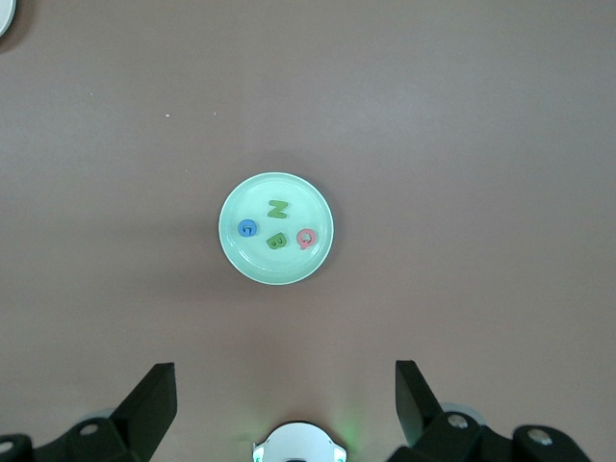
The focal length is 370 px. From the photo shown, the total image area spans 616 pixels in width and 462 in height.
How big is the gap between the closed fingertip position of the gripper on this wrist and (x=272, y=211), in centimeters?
50.9

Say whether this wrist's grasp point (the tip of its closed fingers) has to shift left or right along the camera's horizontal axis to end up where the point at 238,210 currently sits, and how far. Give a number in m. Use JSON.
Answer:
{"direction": "left", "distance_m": 0.116}

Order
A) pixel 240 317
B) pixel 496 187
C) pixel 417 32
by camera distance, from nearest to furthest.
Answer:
pixel 417 32 → pixel 496 187 → pixel 240 317

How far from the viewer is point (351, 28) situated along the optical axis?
60.3 cm

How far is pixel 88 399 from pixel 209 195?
1.633 feet

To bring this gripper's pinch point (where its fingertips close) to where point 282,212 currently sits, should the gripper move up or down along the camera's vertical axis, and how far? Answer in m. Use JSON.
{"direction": "up", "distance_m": 0.096}

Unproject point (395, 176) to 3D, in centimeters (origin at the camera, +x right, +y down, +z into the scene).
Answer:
(14.7, -9.7, 64.7)

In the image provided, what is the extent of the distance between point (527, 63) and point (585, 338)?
0.513 metres

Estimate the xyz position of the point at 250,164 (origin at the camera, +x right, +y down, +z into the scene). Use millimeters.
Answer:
(-104, -119, 650)

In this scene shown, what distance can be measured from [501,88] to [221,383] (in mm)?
741

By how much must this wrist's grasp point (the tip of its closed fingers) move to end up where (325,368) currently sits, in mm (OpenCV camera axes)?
(41, 204, 558)

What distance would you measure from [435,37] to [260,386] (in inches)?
27.75

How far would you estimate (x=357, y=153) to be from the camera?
2.105ft

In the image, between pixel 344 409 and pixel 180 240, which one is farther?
pixel 344 409

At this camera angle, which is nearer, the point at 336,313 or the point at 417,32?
the point at 417,32

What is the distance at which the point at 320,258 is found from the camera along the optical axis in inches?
25.90

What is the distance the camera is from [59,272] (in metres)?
0.700

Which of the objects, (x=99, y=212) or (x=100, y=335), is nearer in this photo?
(x=99, y=212)

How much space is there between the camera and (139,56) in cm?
62.0

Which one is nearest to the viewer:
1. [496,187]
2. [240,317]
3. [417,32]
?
[417,32]

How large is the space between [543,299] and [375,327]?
313 millimetres

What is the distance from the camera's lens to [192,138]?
2.113 feet

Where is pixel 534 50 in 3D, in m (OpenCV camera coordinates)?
(0.366, -0.297, 0.601)

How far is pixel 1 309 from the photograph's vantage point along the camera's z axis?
719mm

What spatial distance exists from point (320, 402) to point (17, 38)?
0.846m

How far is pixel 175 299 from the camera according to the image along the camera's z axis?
2.309ft

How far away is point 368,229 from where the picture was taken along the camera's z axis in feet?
2.188
